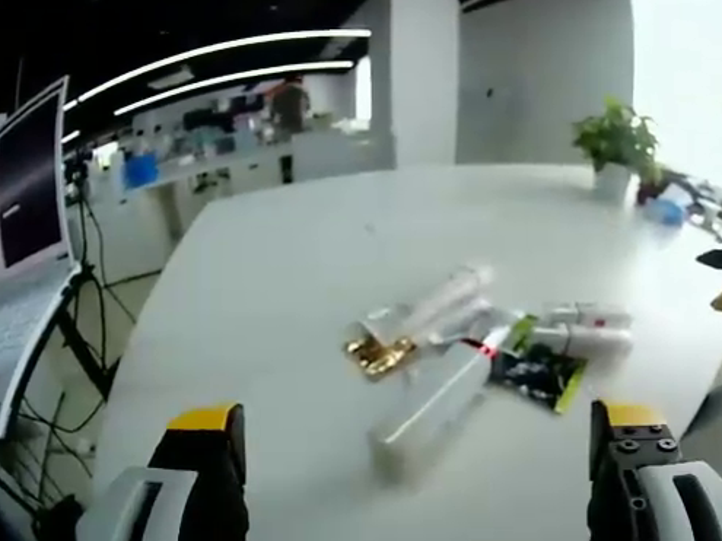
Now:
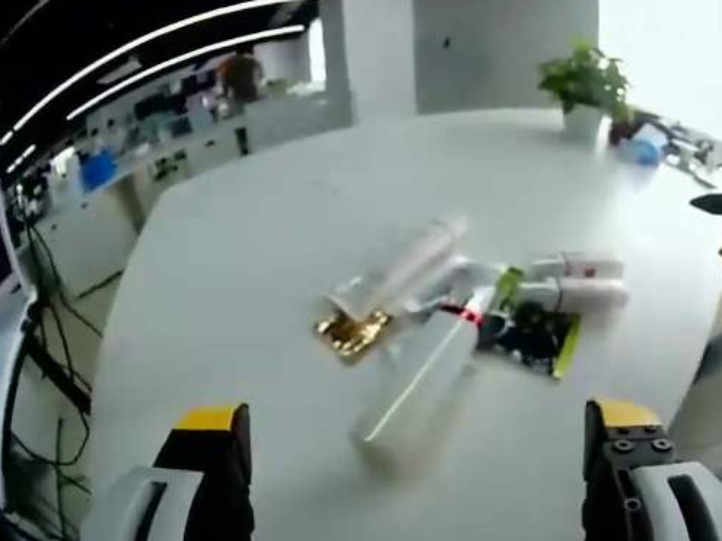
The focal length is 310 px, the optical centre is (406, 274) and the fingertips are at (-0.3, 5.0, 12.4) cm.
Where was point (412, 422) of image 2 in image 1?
[424, 437]
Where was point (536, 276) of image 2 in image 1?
[549, 322]
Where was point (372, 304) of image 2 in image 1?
[399, 333]
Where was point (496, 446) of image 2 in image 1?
[498, 466]
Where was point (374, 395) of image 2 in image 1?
[392, 410]
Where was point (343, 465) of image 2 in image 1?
[356, 469]
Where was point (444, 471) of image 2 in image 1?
[449, 483]
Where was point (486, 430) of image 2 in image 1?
[490, 452]
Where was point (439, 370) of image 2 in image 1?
[453, 395]
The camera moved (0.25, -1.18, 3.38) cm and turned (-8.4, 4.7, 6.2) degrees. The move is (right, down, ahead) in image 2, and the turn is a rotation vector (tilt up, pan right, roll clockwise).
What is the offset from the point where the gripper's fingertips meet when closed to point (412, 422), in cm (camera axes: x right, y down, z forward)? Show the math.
In image 1: (424, 437)
Lens distortion: too large to triangulate
Depth ≈ 17.7 cm
Right of the camera ≈ 0.3 cm
Down from the camera ≈ 9.2 cm
Offset = (right, down, depth) - fingertips = (0.3, 9.2, 17.7) - (-0.3, 5.0, 12.4) = (0.6, 4.2, 5.3) cm
Between the fingers? no
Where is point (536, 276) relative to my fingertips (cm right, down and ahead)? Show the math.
In image 1: (549, 322)
Lens distortion: too large to triangulate
Depth ≈ 30.1 cm
Right of the camera ≈ 13.4 cm
Down from the camera ≈ 0.2 cm
Offset = (right, down, depth) - fingertips = (13.4, 0.2, 30.1) - (-0.3, 5.0, 12.4) = (13.7, -4.8, 17.7) cm
Between the fingers? no
